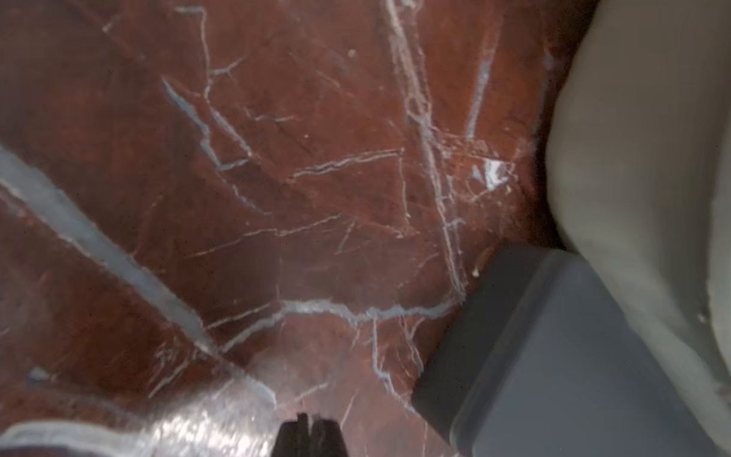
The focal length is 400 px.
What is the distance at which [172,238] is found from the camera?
0.291 feet

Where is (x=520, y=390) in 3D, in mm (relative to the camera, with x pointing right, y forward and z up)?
(45, 131, -45)

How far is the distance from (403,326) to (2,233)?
0.358ft

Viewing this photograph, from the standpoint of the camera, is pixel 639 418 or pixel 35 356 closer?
pixel 35 356

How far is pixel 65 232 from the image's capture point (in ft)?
0.25

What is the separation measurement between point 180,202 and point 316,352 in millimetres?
56

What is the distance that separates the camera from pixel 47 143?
71 mm

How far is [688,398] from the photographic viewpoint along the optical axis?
0.20 metres

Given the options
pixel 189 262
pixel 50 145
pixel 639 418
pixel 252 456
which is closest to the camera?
pixel 50 145

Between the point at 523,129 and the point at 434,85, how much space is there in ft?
0.14

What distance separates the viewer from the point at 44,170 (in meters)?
0.07

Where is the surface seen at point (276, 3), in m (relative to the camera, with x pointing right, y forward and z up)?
(-0.021, 0.092, 0.050)

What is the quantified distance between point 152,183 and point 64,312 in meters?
0.03

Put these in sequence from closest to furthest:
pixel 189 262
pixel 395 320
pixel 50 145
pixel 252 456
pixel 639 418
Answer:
1. pixel 50 145
2. pixel 189 262
3. pixel 252 456
4. pixel 395 320
5. pixel 639 418

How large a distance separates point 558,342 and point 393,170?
0.07 m

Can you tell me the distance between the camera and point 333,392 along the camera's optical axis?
124mm

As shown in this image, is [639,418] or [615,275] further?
[639,418]

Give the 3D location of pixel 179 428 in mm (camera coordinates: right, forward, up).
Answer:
(-48, 99, -47)

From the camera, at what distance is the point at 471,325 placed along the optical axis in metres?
0.14

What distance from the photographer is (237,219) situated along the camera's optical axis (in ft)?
0.32

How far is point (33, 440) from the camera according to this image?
8.0 centimetres

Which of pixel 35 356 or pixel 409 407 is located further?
pixel 409 407
